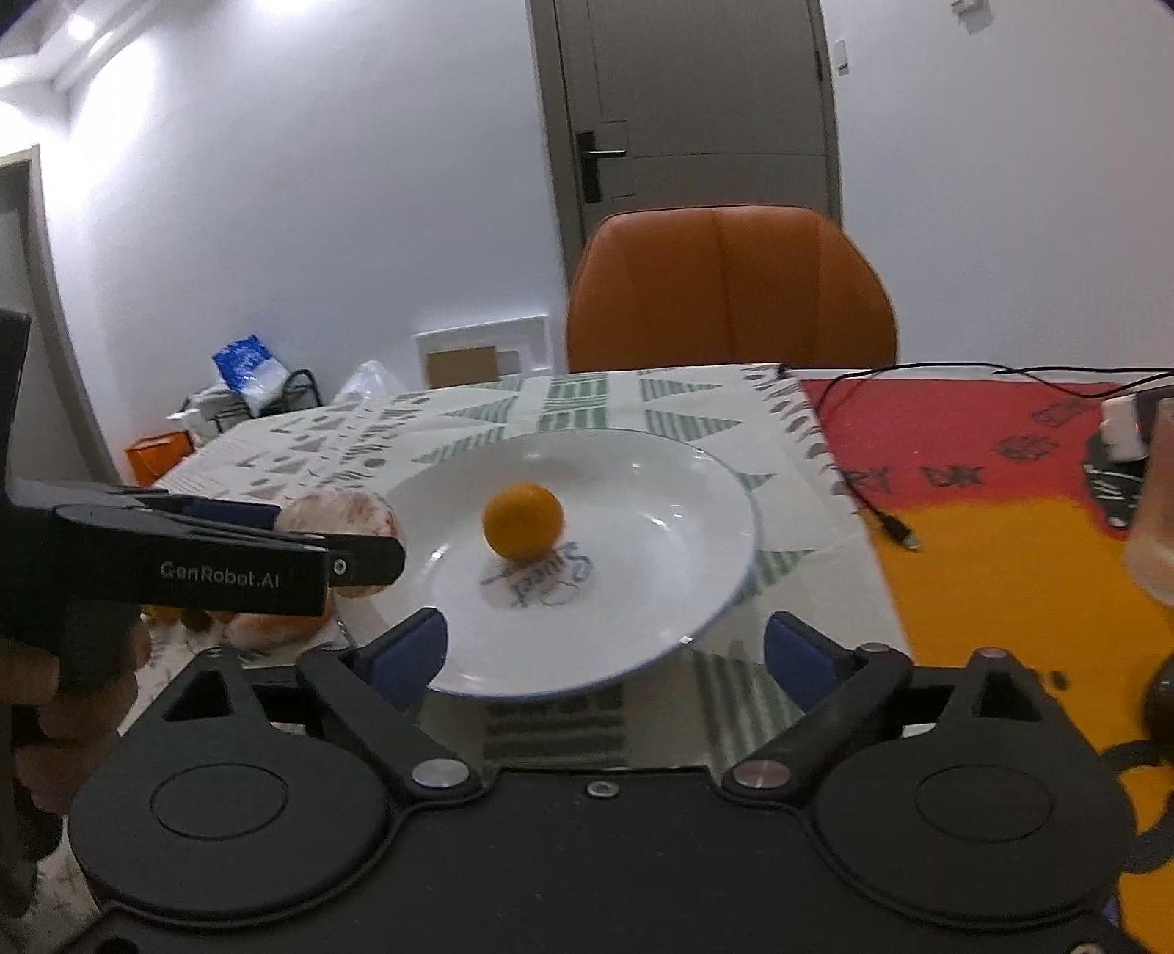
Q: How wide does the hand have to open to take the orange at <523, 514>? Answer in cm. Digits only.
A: 4
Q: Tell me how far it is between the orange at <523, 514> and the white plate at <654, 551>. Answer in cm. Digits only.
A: 7
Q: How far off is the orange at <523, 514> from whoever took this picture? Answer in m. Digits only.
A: 0.27
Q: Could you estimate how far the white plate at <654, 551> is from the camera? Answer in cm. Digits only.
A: 28
